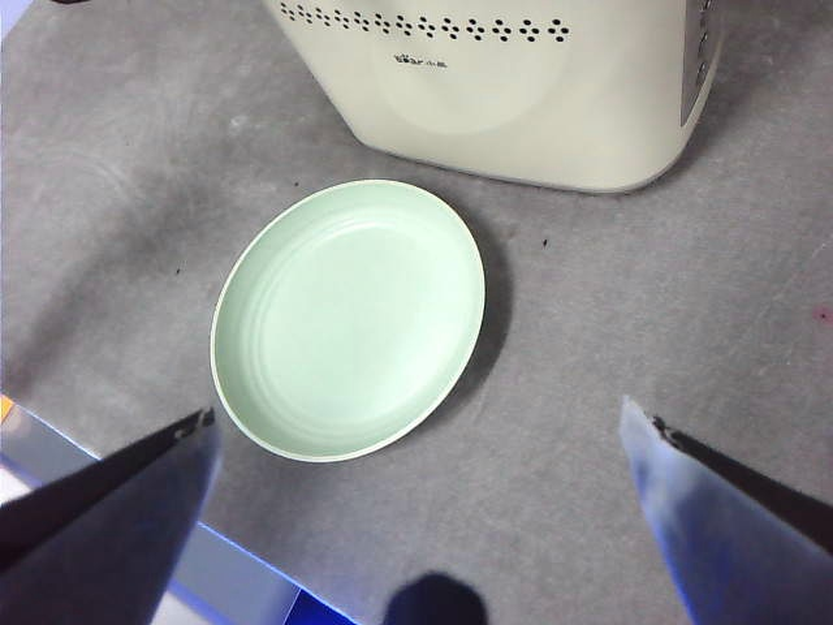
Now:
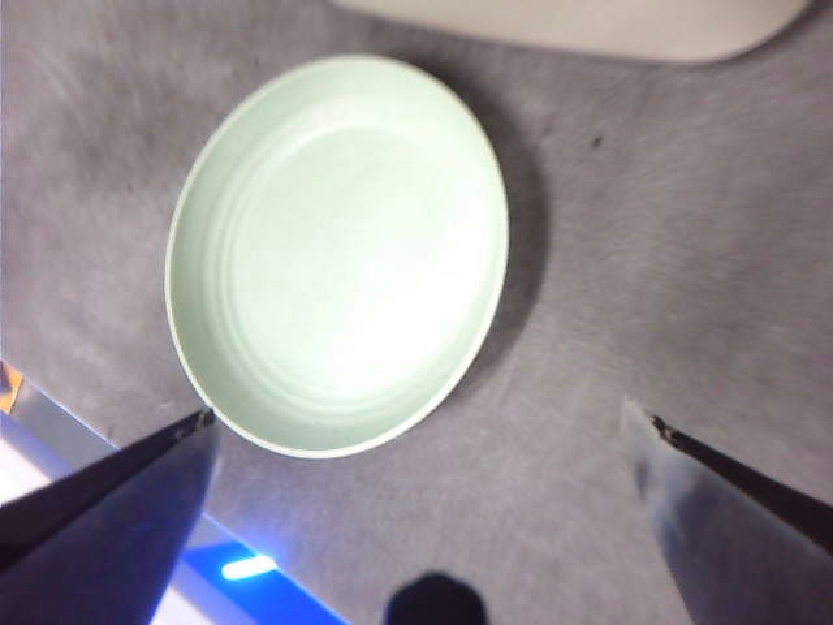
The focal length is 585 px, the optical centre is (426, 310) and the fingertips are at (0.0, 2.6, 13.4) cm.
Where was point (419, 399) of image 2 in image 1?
[414, 415]
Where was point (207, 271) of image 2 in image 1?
[244, 330]
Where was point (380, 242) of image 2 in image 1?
[386, 308]
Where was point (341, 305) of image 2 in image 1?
[352, 353]
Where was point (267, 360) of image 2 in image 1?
[287, 398]
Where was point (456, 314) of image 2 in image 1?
[443, 356]
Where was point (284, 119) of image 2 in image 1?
[319, 220]
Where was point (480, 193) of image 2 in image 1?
[465, 272]
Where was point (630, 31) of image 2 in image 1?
[567, 170]
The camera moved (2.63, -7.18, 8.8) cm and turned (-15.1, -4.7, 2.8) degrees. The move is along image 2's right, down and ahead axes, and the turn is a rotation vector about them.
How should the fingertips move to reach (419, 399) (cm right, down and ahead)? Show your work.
Same point in image 1: (414, 415)
Lens distortion: small
With the camera's turn undone = (414, 415) rotated by (15.1, 4.7, -2.8) degrees = (463, 259)
Disparity in y = 259 - 399 = -140 px
Pixels from centre = 259 - 310 = -51 px
Depth = (focal length * move down - pixels from centre * move ahead) / disparity = (585 * (-7.18) - (-51) * 8.8) / (-140) = (-4200.3 - (-448.8)) / (-140) = -3751.5 / (-140) = 26.8 cm
Right of the camera = (x - centre x) * depth / focal length = (419 - 426) * 26.8 / 585 = -0.3 cm
Down from the camera = (y - centre y) * depth / focal length = (399 - 310) * 26.8 / 585 = 4.1 cm
Offset = (right, down, depth) - fingertips = (-0.3, 4.1, 26.8) - (0.0, 2.6, 13.4) = (-0.3, 1.5, 13.4) cm
Between the fingers? no
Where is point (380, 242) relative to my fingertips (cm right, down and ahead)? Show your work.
Same point in image 1: (386, 308)
Lens distortion: small
With the camera's turn undone = (386, 308) rotated by (15.1, 4.7, -2.8) degrees = (430, 151)
Disparity in y = 151 - 242 = -91 px
Pixels from centre = 151 - 310 = -159 px
Depth = (focal length * move down - pixels from centre * move ahead) / disparity = (585 * (-7.18) - (-159) * 8.8) / (-91) = (-4200.3 - (-1399.2)) / (-91) = -2801.1 / (-91) = 30.8 cm
Right of the camera = (x - centre x) * depth / focal length = (380 - 426) * 30.8 / 585 = -2.4 cm
Down from the camera = (y - centre y) * depth / focal length = (242 - 310) * 30.8 / 585 = -3.6 cm
Offset = (right, down, depth) - fingertips = (-2.4, -3.6, 30.8) - (0.0, 2.6, 13.4) = (-2.4, -6.2, 17.4) cm
Between the fingers? no
